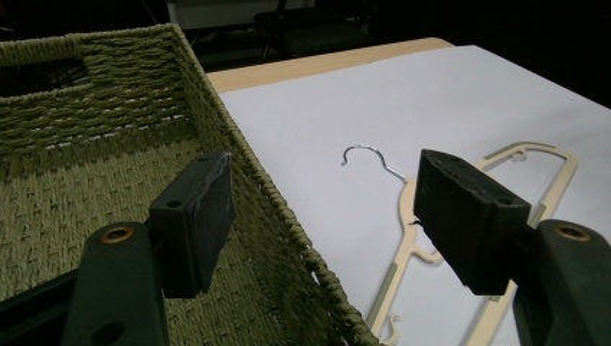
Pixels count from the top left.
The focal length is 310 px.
The point at <373, 116> and the point at <307, 202> differ in depth, and the closer of them is the point at <307, 202>.
The distance from the camera to the point at <123, 123> is 355 mm.
Looking through the camera, the point at <438, 120> is about 449 mm away.
Comparing the point at <198, 208> with the point at <494, 307>, the nearer to the camera is the point at <198, 208>.
From the viewpoint of this photo, the point at <414, 322> is 242 mm away.
Measured in 3D, the distance from the point at <414, 322> to the point at <494, 307> is 74 mm.
